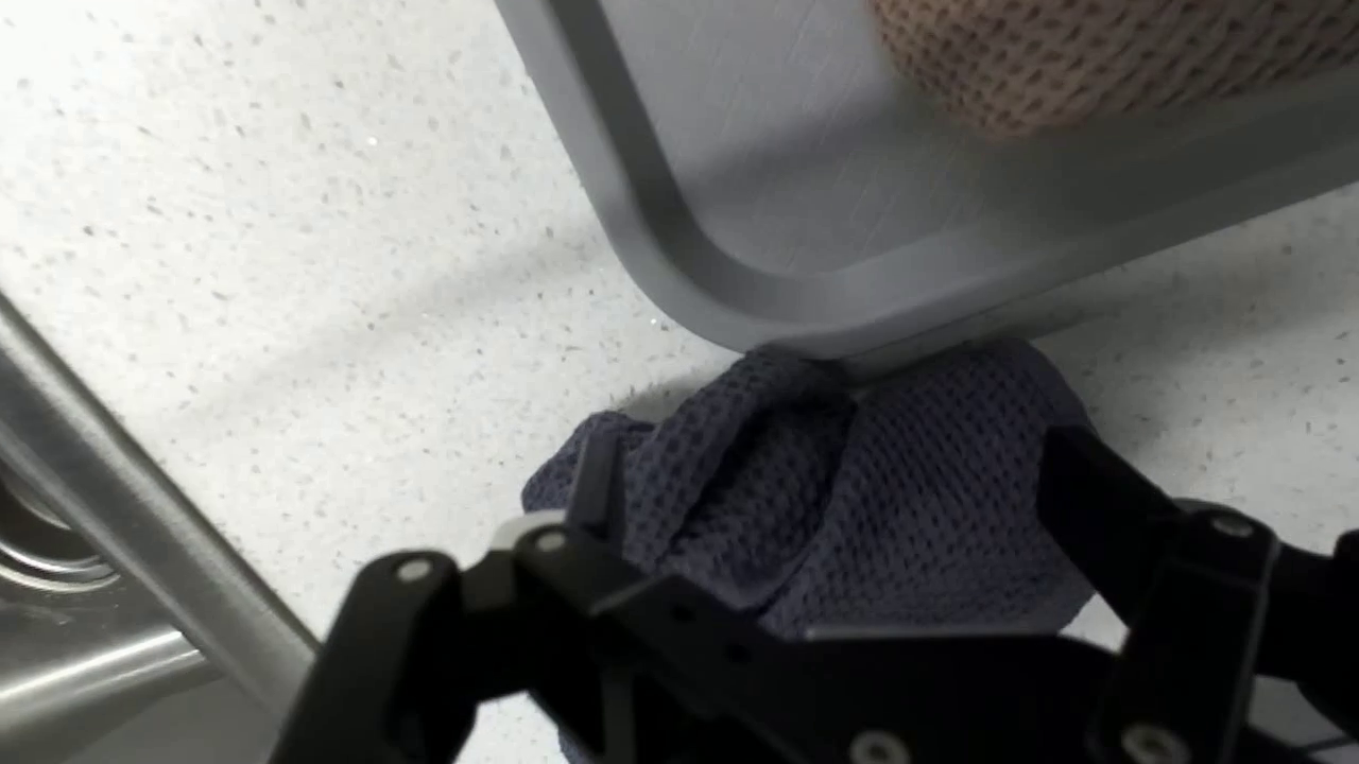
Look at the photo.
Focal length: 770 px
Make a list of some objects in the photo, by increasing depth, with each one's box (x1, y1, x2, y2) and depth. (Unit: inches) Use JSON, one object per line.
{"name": "dark blue cloth", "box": [522, 343, 1091, 639], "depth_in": 7.6}
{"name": "gray plastic tray", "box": [499, 0, 1359, 358], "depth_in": 8.2}
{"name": "stainless steel sink", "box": [0, 296, 315, 764], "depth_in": 17.9}

